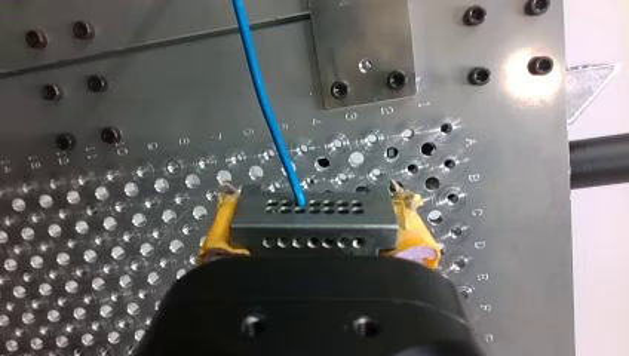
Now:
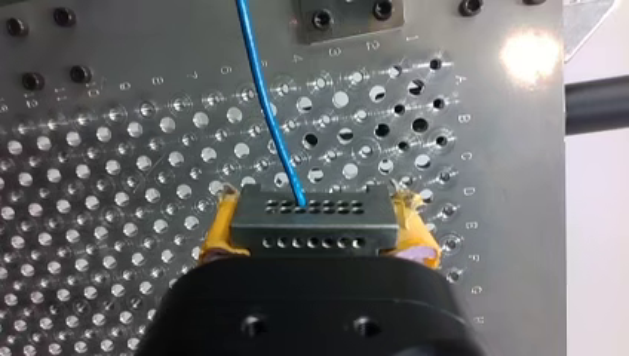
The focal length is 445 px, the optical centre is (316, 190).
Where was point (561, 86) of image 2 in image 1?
[566, 148]
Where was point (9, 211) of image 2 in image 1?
[38, 260]
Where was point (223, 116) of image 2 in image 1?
[245, 174]
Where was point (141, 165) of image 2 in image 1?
[166, 218]
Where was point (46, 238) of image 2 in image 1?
[73, 285]
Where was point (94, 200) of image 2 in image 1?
[119, 251]
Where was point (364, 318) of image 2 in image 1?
on the gripper
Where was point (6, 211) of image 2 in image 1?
[35, 260]
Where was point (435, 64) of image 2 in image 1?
[446, 128]
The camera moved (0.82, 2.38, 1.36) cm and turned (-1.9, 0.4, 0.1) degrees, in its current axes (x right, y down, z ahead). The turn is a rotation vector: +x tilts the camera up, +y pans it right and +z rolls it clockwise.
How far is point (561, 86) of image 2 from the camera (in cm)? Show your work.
In image 1: (566, 148)
Lens distortion: small
With the camera's turn undone = (566, 148) rotated by (1.9, -0.4, -0.1) degrees = (563, 133)
Parallax in y = 133 - 86 = 47 px
Pixels from centre = 133 - 190 = -57 px
Depth = (focal length * move down - pixels from centre * move ahead) / parallax = (445 * 2.38 - (-57) * 1.36) / 47 = (1059.1 - (-77.52)) / 47 = 1136.62 / 47 = 24.2 cm
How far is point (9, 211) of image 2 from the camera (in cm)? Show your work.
In image 1: (38, 260)
Lens distortion: small
With the camera's turn undone = (38, 260) rotated by (1.9, -0.4, -0.1) degrees = (35, 246)
Parallax in y = 246 - 211 = 35 px
Pixels from centre = 246 - 190 = 56 px
Depth = (focal length * move down - pixels from centre * move ahead) / parallax = (445 * 2.38 - 56 * 1.36) / 35 = (1059.1 - 76.16) / 35 = 982.94 / 35 = 28.1 cm
